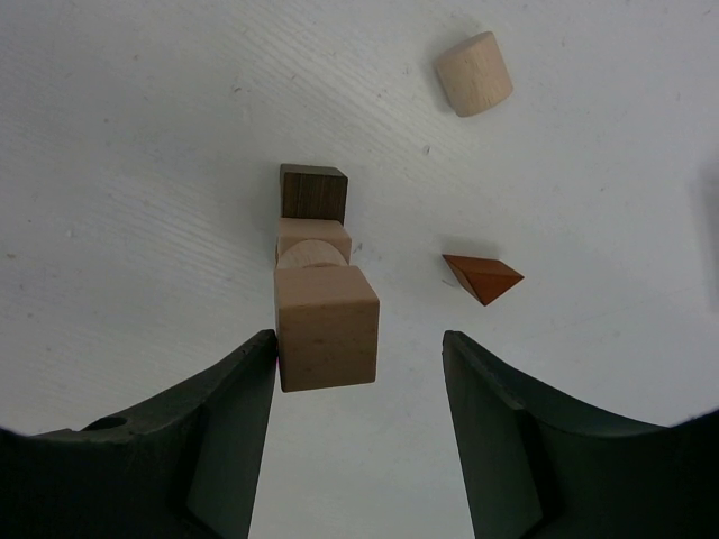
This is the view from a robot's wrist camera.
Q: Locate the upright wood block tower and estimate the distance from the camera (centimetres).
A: (324, 326), 12.7 cm
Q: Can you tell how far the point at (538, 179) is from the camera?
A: about 25.6 cm
